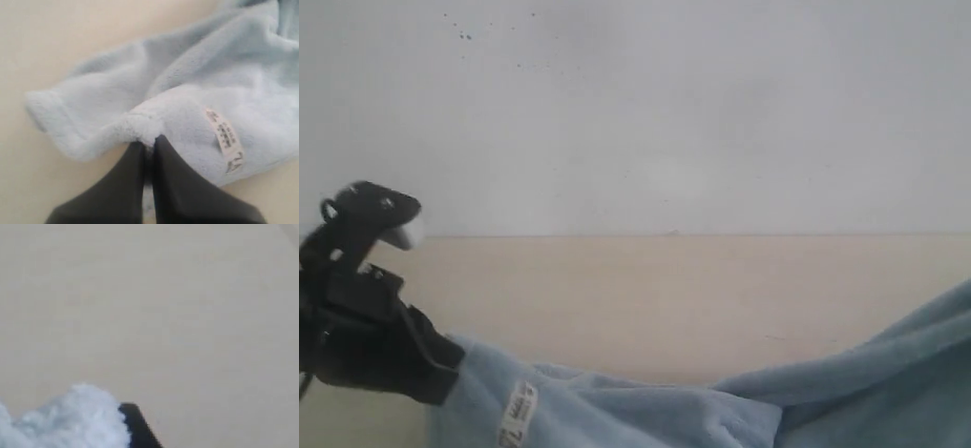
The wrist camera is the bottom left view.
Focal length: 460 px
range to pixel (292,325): 38.3 cm.
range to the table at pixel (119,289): 38.9 cm.
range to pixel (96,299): 38.1 cm.
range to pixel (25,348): 35.0 cm.
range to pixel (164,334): 36.8 cm.
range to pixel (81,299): 37.9 cm.
